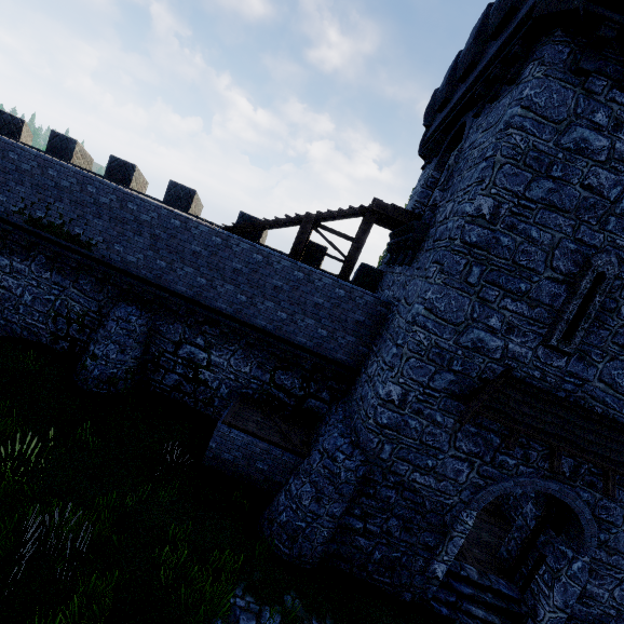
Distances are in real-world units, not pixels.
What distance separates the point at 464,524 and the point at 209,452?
24.0 feet

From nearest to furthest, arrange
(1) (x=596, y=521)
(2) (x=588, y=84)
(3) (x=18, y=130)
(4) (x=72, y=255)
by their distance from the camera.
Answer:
(2) (x=588, y=84), (1) (x=596, y=521), (4) (x=72, y=255), (3) (x=18, y=130)

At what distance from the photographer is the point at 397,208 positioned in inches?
456

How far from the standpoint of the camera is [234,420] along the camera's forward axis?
35.8 ft

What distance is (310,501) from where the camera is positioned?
8.80m

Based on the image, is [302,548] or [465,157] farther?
[465,157]

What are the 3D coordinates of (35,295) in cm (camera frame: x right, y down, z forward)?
(-1041, -64, 1264)

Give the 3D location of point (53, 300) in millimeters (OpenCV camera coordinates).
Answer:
(-9704, -435, 12642)

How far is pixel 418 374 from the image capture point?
344 inches

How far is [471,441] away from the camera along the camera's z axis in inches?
351

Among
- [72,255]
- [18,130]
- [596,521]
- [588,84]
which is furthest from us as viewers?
[18,130]

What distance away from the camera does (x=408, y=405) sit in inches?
349

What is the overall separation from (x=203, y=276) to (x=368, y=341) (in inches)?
239

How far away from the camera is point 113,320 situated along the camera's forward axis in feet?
38.9

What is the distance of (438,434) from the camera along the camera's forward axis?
29.3ft

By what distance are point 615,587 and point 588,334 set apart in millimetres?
6822

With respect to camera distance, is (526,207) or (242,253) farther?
(242,253)

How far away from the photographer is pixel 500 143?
8.08 m

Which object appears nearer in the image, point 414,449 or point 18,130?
point 414,449

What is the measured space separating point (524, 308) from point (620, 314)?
7.10 feet

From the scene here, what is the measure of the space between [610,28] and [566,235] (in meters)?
4.15

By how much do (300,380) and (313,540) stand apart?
5127 millimetres

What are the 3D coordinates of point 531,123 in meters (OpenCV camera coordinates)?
(4.89, -4.21, 7.83)
